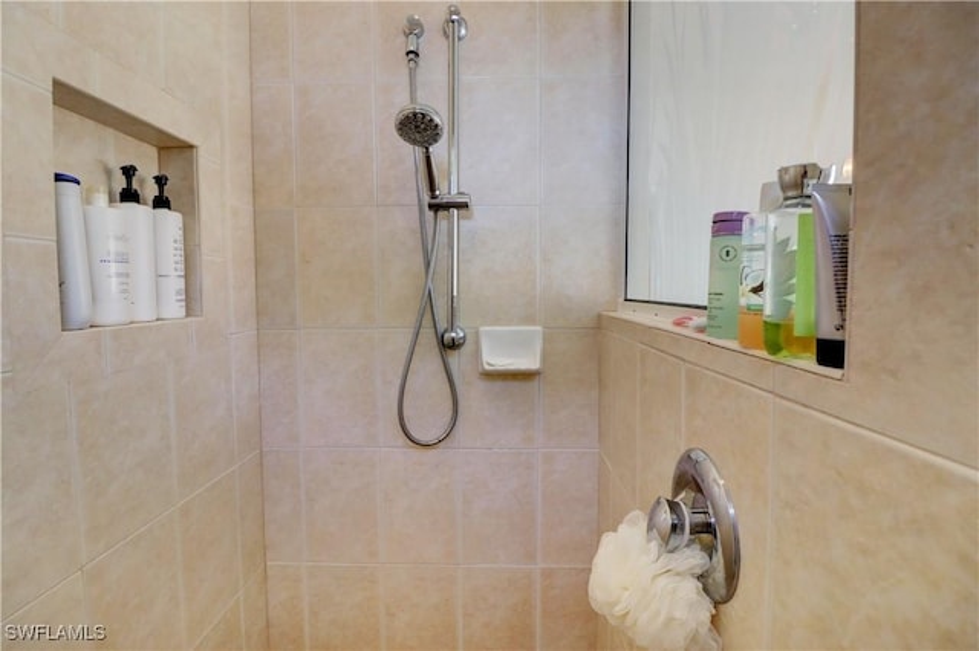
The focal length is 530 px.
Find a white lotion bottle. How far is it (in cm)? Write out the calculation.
Pixel: (72, 254)
Edge pixels: (66, 174), (77, 329)
Size in the image = √((77 − 66)² + (329 − 174)²) = 155 px
Actual size ≈ 23.9 cm
Depth = focal length × actual size / size in the image = 530 × 23.9 / 155 = 81.7 cm
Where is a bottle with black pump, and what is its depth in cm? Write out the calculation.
Pixel: (139, 249)
Edge pixels: (130, 165), (147, 320)
Size in the image = √((147 − 130)² + (320 − 165)²) = 156 px
Actual size ≈ 27.8 cm
Depth = focal length × actual size / size in the image = 530 × 27.8 / 156 = 94.4 cm
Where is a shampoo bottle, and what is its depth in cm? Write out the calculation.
Pixel: (791, 268)
Edge pixels: (788, 356), (796, 165)
Size in the image = √((796 − 788)² + (356 − 165)²) = 191 px
Actual size ≈ 20.4 cm
Depth = focal length × actual size / size in the image = 530 × 20.4 / 191 = 56.6 cm
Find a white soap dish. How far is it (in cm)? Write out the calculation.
Pixel: (510, 349)
Edge pixels: (479, 352), (542, 347)
Size in the image = √((542 − 479)² + (352 − 347)²) = 63 px
Actual size ≈ 15.1 cm
Depth = focal length × actual size / size in the image = 530 × 15.1 / 63 = 127.0 cm
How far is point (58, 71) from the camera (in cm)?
78.8
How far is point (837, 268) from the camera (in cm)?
49.5
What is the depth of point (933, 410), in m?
0.410
